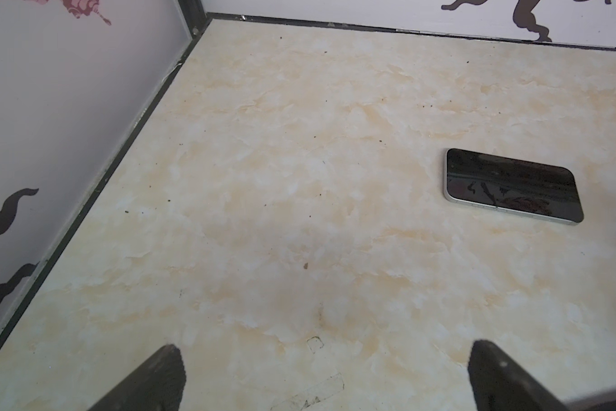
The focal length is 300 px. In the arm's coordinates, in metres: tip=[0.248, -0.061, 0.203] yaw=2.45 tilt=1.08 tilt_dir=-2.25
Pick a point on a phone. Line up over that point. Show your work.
Phone: at (522, 187)
Where the gripper would land: (328, 400)
Offset right in the picture ≈ 0.226 m
Offset up in the picture ≈ 0.188 m
Picture right, in the arm's axes = (cos(yaw), sin(yaw)) = (cos(2.45), sin(2.45)) = (-0.770, 0.638)
Picture up, in the arm's axes = (-sin(yaw), cos(yaw)) = (-0.638, -0.770)
Move = offset right × picture right + offset up × picture up = 0.226 × (-0.770, 0.638) + 0.188 × (-0.638, -0.770) = (-0.294, -0.001) m
New position = tip + move = (0.248, -0.061) + (-0.294, -0.001) = (-0.046, -0.062) m
Length of the move = √((-0.294)² + (-0.001)²) = 0.294 m
Lined up already (within 0.02 m)? 0.294 ≥ 0.02, so no
